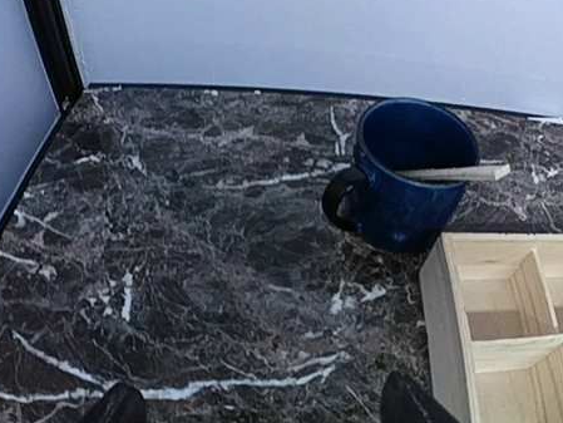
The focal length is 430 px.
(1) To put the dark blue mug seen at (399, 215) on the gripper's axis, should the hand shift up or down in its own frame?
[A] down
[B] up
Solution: [A]
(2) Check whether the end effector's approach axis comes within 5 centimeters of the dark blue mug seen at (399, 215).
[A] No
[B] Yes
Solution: [A]
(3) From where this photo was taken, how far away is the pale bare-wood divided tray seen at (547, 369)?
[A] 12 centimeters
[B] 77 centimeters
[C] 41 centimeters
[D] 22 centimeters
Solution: [D]
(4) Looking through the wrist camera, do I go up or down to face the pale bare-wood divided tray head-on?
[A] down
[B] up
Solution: [A]
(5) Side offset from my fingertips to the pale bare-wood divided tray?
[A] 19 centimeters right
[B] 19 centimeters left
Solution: [A]
